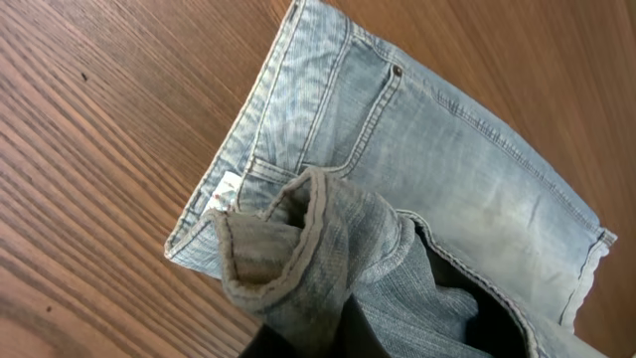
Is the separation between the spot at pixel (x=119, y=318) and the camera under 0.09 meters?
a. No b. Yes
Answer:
a
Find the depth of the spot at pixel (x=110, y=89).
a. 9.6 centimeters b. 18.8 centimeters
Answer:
b
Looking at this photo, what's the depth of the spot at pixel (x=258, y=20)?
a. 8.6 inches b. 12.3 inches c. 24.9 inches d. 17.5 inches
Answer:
a
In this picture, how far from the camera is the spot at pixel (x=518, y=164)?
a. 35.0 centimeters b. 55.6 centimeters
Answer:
a
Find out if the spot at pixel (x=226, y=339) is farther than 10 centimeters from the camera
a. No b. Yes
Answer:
b
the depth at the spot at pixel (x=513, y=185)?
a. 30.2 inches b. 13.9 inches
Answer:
b
